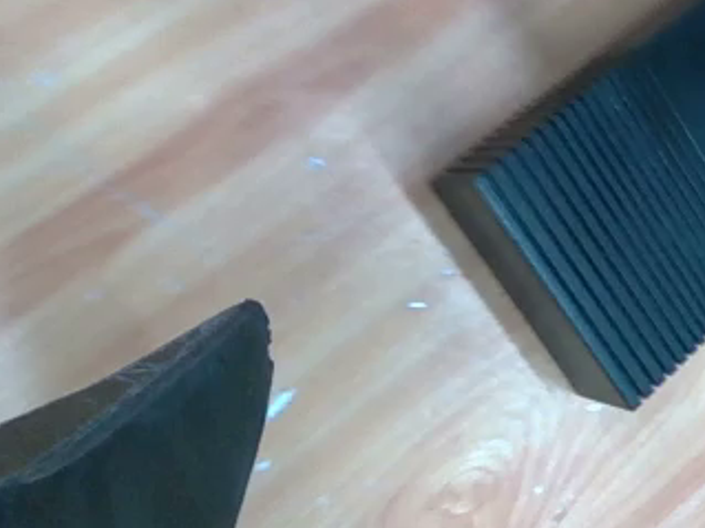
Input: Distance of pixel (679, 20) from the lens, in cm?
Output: Roughly 20.7 centimetres from the viewpoint.
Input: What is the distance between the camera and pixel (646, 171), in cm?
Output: About 20.6 centimetres from the camera.
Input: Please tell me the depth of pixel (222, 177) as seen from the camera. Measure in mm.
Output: It's roughly 214 millimetres from the lens.
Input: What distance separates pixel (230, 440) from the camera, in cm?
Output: Somewhere near 13.7 centimetres.
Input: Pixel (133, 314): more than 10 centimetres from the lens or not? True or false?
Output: True.
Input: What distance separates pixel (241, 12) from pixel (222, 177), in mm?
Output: ~36 millimetres
